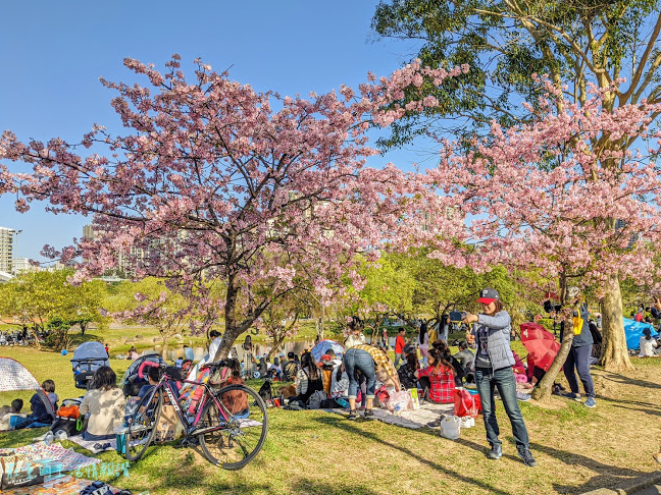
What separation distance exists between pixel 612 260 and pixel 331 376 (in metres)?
6.63

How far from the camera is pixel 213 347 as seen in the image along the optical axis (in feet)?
32.0

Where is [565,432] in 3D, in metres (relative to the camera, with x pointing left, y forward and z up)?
(-3.62, 7.61, -2.85)

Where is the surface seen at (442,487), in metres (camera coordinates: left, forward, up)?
(-1.22, 5.38, -2.63)

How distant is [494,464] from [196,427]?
3.63 meters

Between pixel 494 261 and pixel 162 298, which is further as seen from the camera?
pixel 494 261

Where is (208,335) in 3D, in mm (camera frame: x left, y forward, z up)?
(2821, 11345, -2040)

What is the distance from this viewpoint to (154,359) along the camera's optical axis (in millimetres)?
10837

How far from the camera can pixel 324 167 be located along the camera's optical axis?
7.86m

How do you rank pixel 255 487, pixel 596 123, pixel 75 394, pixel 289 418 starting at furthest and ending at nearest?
pixel 75 394 > pixel 596 123 > pixel 289 418 > pixel 255 487

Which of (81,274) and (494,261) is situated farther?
(494,261)

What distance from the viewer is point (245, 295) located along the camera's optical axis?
1060 centimetres

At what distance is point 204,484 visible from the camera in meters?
5.07

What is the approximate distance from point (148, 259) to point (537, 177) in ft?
27.0

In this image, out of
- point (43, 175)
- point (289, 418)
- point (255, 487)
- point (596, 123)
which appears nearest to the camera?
point (255, 487)

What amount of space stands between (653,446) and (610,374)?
744cm

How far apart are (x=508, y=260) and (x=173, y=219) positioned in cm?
775

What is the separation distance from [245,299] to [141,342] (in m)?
35.9

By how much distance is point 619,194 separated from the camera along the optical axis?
37.2ft

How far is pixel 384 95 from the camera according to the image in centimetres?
779

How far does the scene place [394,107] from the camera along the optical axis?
1154cm

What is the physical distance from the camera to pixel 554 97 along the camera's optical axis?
1383 centimetres

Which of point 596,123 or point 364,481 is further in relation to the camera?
point 596,123
